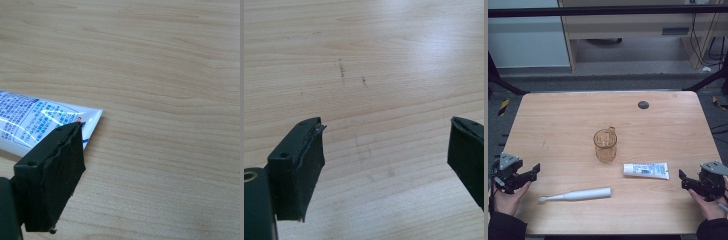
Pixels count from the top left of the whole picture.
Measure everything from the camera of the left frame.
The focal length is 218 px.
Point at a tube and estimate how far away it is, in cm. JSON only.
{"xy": [8, 117], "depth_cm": 15.6}
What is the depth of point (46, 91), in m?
0.210
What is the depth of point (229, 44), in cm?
24.9
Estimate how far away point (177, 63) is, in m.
0.230
